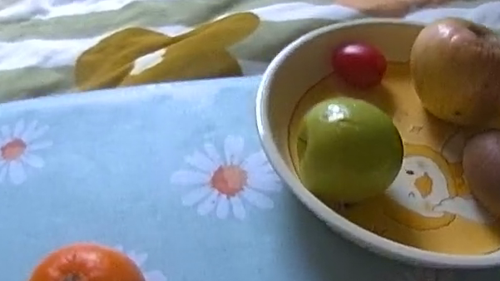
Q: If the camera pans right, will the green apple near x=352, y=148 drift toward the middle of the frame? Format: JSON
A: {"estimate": "yes"}
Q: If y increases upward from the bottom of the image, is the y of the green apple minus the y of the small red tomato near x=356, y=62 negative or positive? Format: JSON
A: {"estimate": "negative"}
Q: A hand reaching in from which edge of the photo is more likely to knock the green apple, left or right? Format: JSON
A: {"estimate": "right"}
